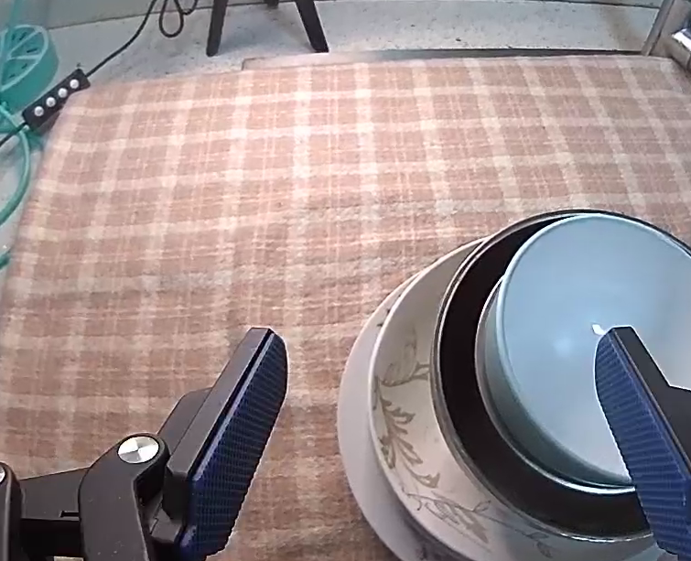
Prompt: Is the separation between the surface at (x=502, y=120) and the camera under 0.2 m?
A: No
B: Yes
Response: A

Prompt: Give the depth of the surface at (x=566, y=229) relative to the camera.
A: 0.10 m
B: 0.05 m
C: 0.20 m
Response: C

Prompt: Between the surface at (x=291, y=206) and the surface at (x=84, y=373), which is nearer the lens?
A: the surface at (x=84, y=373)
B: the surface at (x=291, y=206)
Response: A

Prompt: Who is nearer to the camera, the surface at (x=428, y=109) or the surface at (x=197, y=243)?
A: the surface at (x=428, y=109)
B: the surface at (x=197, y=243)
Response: B

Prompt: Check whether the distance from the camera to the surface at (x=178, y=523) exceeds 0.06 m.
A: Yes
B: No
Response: A

